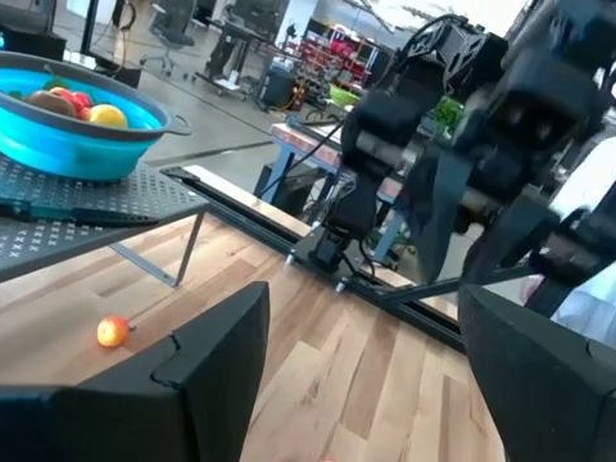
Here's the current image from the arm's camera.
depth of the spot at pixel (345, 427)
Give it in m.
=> 0.484 metres.
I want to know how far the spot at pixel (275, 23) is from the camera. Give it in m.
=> 5.029 metres.
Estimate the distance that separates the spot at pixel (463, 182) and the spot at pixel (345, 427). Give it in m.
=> 0.355 metres.
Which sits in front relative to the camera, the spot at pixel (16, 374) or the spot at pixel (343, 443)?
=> The spot at pixel (16, 374).
